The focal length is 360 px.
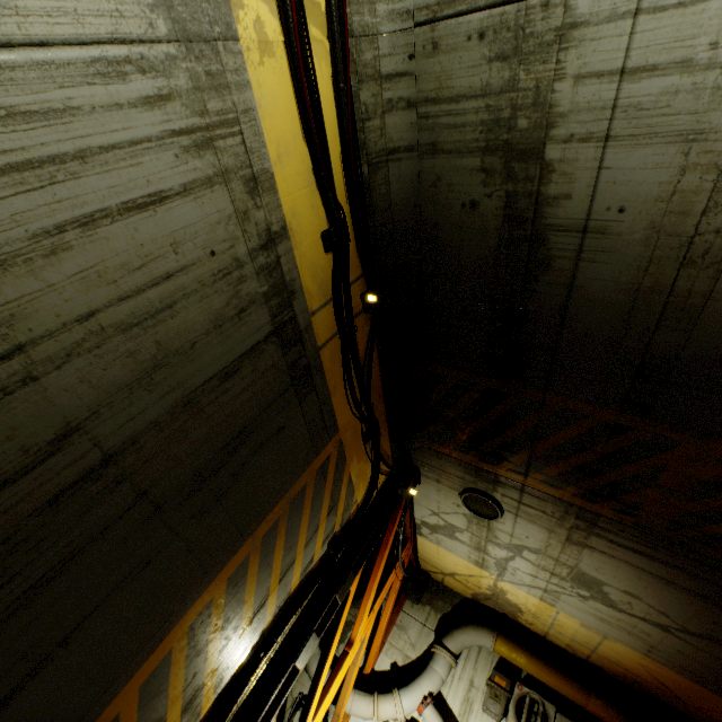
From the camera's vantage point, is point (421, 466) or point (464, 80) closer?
point (464, 80)

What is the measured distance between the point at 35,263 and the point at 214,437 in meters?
1.73

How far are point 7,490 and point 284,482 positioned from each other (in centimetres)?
244

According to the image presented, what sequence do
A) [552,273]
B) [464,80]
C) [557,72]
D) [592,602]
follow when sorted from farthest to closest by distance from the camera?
1. [592,602]
2. [552,273]
3. [464,80]
4. [557,72]

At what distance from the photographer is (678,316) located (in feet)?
11.5

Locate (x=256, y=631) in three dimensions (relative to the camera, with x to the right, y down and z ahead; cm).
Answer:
(-125, 322, 431)

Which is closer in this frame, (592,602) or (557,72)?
(557,72)

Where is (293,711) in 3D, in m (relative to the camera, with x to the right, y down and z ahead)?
(-1.54, 8.04, 8.29)

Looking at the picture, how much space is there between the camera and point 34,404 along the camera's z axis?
1.98 metres

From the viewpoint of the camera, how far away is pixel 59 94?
1759 mm

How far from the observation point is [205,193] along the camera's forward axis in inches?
98.0

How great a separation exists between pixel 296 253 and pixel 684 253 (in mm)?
3466

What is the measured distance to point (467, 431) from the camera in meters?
6.09

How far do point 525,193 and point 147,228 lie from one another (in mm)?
3372

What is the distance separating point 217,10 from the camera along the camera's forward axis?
2264mm

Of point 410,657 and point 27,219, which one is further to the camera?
point 410,657

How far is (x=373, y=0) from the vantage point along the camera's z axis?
324 cm

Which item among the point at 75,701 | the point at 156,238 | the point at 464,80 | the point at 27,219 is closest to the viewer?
the point at 27,219

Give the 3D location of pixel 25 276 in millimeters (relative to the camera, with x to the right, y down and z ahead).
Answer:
(-1690, -423, 1817)

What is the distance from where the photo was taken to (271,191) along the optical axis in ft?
9.64

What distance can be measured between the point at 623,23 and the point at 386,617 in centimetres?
1110

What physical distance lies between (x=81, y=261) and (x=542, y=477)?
6.29 m

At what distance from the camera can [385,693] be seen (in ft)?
27.0
